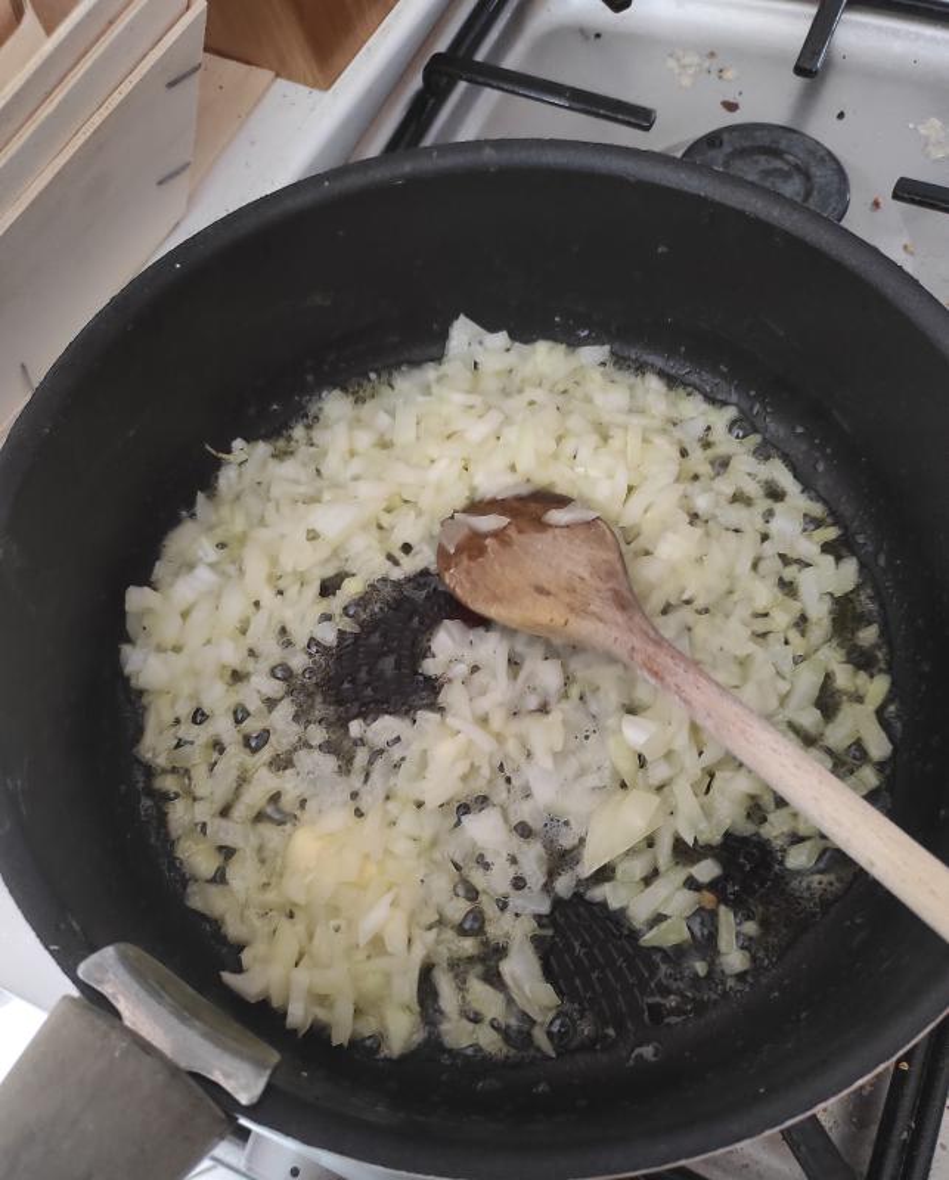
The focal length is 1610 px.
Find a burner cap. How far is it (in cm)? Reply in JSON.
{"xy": [777, 164], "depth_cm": 51.9}
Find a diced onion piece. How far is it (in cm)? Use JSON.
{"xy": [619, 826], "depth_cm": 46.1}
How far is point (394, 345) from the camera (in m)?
0.538
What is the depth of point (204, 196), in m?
0.528
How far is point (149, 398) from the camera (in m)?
0.480
